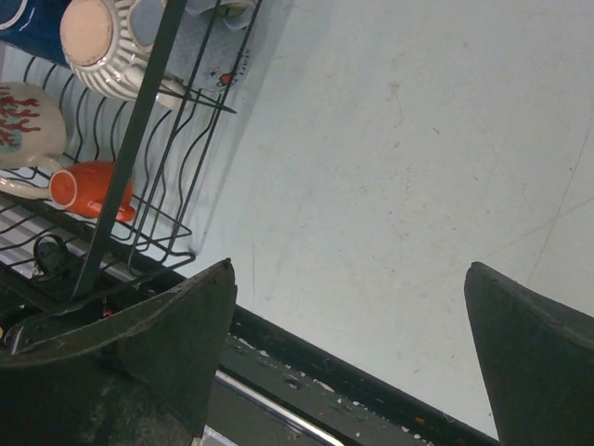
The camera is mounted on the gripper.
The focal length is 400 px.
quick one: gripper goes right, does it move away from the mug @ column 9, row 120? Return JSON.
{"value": true}
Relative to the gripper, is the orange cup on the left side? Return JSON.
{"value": true}
